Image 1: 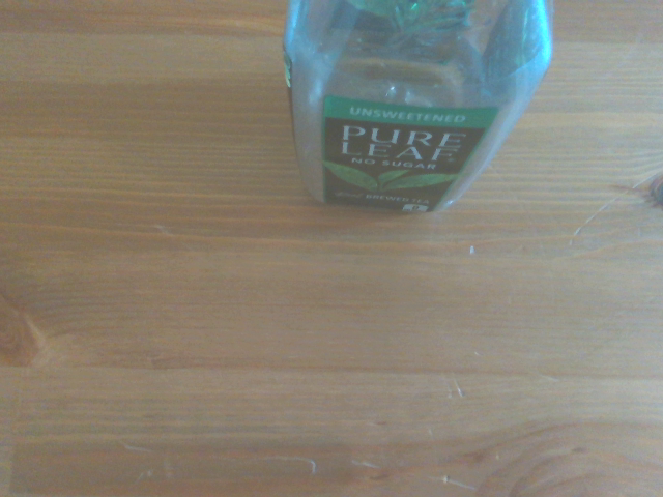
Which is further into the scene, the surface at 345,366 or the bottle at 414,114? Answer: the surface at 345,366
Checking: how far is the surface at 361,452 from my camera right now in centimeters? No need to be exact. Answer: 23 centimetres
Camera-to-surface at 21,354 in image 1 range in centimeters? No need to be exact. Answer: 24 centimetres
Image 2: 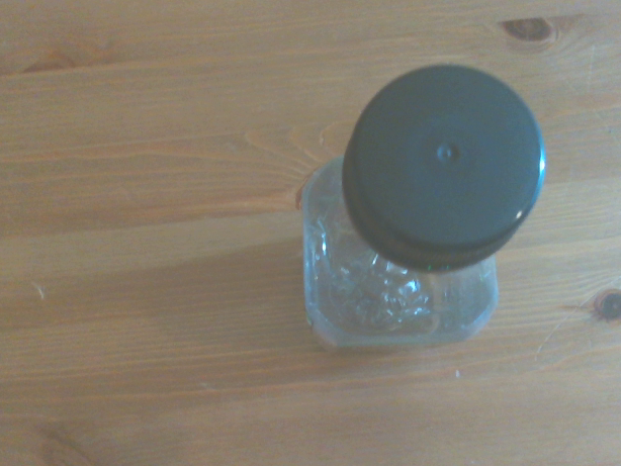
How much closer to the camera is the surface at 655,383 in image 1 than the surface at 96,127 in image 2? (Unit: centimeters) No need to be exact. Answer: 10 centimetres
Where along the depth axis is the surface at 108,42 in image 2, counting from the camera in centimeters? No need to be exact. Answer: 34 centimetres
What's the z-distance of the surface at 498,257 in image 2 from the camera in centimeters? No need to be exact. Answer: 31 centimetres
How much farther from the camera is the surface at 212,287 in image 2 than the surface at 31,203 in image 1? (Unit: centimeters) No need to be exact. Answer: 6 centimetres
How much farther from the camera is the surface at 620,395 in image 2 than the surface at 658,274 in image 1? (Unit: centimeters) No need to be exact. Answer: 5 centimetres
